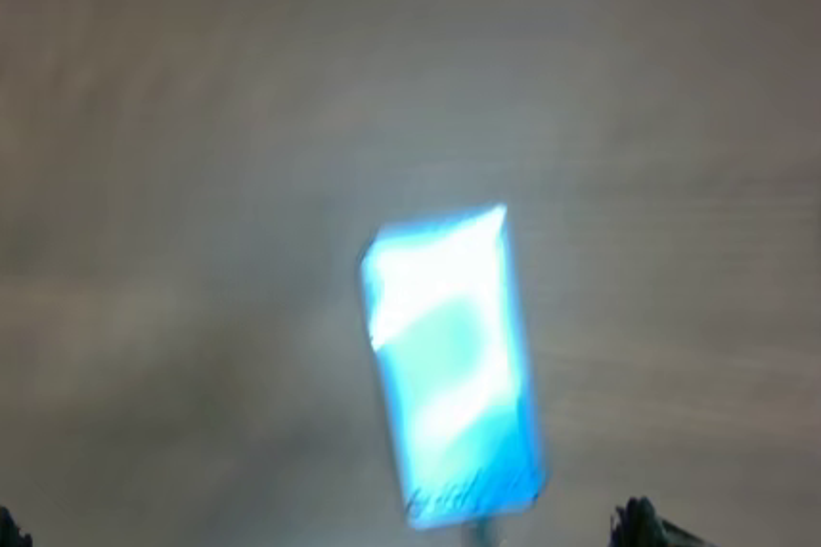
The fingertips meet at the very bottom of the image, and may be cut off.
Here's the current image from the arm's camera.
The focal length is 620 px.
<question>fingertips—the phone at pixel (444, 320) distance (centimetres)? Return JSON.</question>
<answer>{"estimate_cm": 25.8}</answer>
